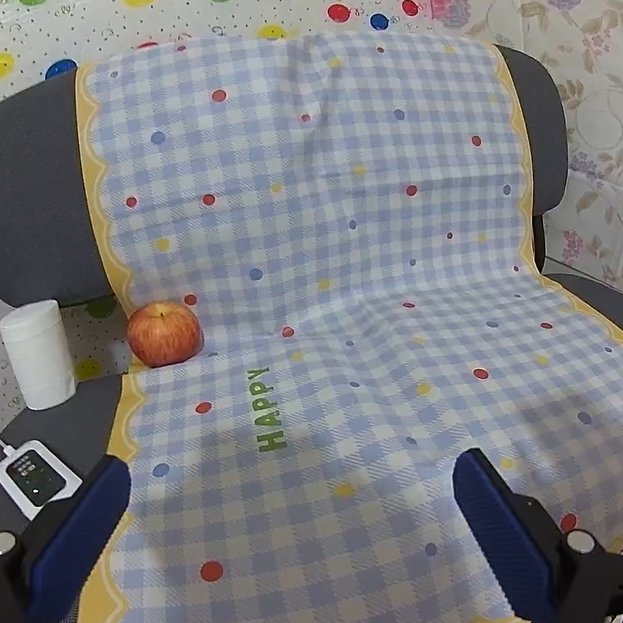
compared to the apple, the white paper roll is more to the left in this shot.
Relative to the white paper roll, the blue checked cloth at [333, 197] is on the right in the image.
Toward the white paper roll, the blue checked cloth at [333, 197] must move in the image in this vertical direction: down.
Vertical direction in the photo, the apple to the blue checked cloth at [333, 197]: up.
